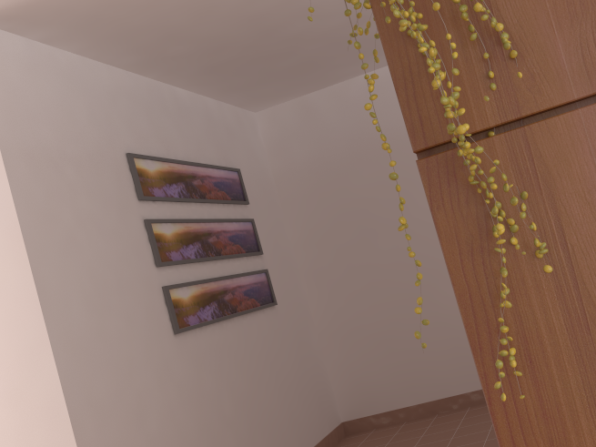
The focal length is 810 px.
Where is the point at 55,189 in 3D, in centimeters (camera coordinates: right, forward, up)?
(-103, 352, 14)

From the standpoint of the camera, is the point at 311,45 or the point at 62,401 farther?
the point at 311,45

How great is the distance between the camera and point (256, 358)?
488cm

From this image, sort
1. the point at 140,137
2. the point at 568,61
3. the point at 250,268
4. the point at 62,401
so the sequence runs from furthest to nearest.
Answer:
the point at 250,268 → the point at 140,137 → the point at 62,401 → the point at 568,61

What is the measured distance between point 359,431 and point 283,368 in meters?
1.04

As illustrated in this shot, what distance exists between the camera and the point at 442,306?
5.67 meters

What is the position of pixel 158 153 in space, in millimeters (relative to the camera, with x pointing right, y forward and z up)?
(-761, 4494, 384)

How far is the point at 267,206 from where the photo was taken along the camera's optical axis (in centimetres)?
579

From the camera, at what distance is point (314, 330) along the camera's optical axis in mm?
5950

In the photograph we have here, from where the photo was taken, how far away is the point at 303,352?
5.62m

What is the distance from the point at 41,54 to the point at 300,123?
8.45ft

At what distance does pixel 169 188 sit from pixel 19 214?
129 cm

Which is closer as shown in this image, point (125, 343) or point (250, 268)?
point (125, 343)

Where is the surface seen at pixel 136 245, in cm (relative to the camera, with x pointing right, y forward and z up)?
(-78, 400, -11)

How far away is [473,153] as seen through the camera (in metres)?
0.95

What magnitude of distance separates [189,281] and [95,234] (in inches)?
32.0

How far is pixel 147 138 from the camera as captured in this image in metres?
4.42

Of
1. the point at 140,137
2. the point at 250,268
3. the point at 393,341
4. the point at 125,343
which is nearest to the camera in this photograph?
the point at 125,343

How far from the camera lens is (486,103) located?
37.3 inches

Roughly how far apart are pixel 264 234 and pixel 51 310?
2.46 metres

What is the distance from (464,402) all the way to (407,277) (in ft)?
3.19

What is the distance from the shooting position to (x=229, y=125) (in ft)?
18.3

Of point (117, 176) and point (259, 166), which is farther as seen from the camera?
point (259, 166)
